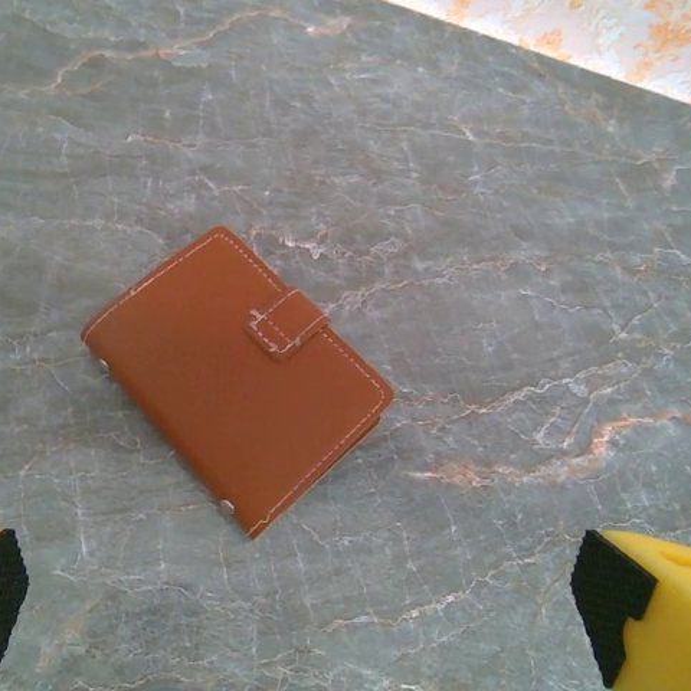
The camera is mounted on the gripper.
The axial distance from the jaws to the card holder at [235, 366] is 125mm.
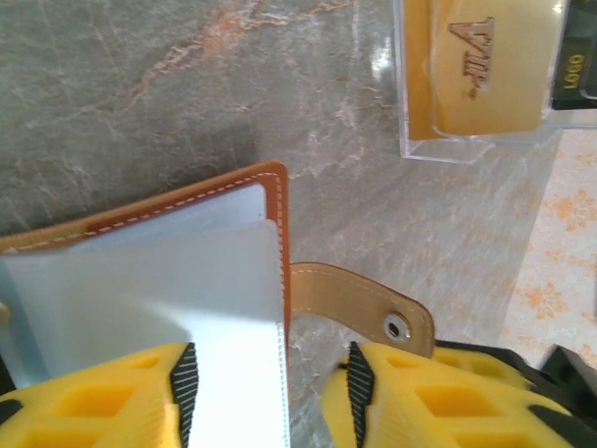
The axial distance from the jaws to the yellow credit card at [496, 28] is 102mm.
